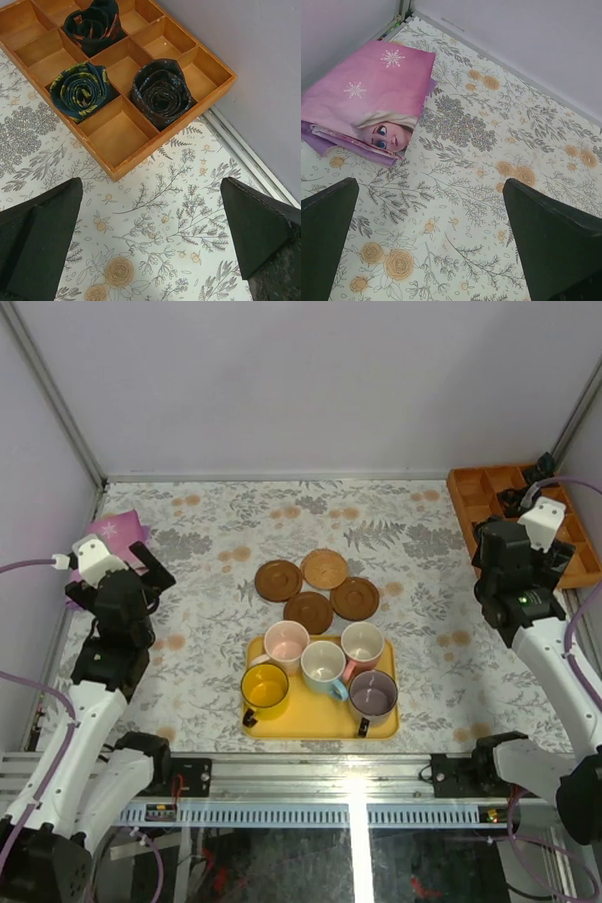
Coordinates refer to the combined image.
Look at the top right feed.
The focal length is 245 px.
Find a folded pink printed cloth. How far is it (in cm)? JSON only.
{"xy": [366, 94], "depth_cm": 39.5}
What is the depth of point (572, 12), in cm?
44.3
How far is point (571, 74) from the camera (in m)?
0.528
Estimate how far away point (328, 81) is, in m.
0.388
